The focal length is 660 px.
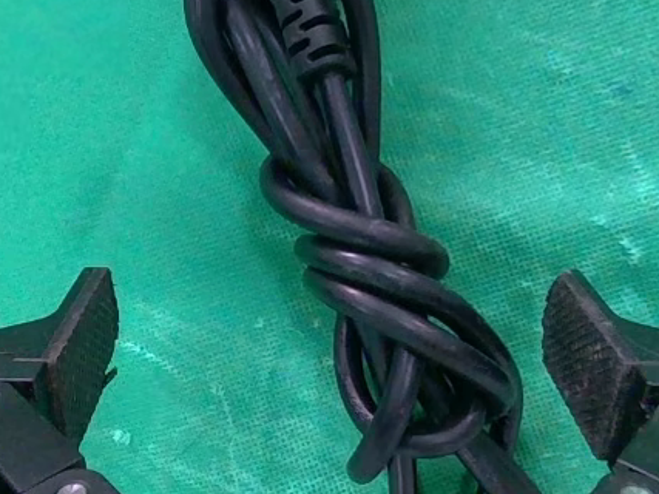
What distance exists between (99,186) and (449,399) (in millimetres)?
108

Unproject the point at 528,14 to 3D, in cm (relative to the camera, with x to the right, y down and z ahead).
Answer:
(5.0, -5.9, 17.3)

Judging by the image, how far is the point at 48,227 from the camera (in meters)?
0.181

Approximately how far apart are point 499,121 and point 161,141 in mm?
90

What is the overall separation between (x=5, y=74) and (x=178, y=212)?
61mm

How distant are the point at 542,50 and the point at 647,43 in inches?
0.94

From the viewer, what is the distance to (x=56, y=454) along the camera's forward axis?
0.090 metres

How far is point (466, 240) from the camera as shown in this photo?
0.177 meters

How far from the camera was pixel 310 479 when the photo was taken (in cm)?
18.0

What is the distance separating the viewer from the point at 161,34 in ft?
0.566

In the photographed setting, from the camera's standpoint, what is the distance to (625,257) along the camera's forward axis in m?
0.175

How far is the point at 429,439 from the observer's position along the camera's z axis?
14.5 cm

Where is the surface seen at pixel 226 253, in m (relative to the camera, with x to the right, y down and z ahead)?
(-0.029, 0.002, 0.178)

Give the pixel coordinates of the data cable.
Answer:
[360,263]

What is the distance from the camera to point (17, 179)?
0.180 m
